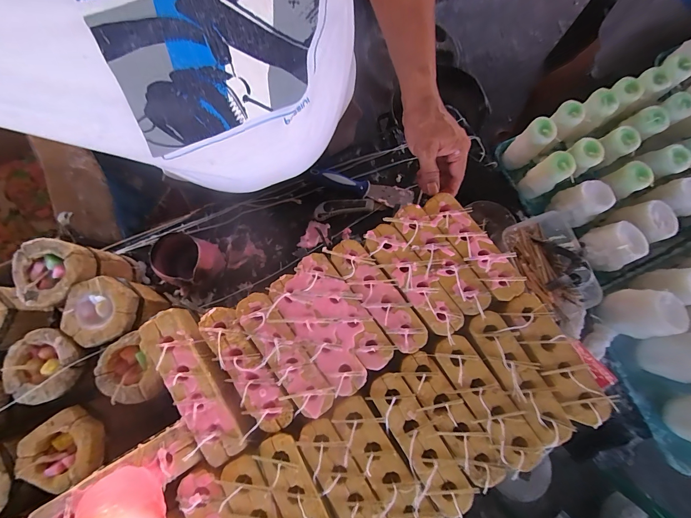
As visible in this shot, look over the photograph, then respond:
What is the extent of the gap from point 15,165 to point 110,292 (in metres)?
0.720

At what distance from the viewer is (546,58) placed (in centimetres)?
168.8

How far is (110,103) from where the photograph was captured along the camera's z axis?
0.796 feet

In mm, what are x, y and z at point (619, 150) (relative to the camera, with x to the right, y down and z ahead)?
(532, -211, 644)

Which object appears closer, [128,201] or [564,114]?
[564,114]

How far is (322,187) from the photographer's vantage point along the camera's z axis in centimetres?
66.3

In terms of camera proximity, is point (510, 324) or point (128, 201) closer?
point (510, 324)

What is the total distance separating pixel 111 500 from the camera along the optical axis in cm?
30.8

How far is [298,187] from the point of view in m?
0.666

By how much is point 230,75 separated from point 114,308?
0.371 metres

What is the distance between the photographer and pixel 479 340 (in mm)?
406

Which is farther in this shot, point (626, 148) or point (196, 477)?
point (626, 148)

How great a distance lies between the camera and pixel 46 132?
245 millimetres

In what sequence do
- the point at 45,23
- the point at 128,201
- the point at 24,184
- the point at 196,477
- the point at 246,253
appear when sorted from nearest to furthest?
the point at 45,23 → the point at 196,477 → the point at 246,253 → the point at 24,184 → the point at 128,201

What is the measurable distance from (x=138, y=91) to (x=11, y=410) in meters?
0.497

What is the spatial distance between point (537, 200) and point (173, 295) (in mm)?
767

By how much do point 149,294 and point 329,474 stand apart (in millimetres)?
383

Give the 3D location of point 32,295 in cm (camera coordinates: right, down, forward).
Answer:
(-43.4, 5.1, 45.9)

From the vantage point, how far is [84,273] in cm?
48.2

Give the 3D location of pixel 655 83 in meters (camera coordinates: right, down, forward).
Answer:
(0.626, -0.355, 0.669)

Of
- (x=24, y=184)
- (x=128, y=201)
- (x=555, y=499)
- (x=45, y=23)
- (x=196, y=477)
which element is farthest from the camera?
(x=555, y=499)

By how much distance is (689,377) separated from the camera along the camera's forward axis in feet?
1.822

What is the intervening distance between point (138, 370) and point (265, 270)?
0.254 m
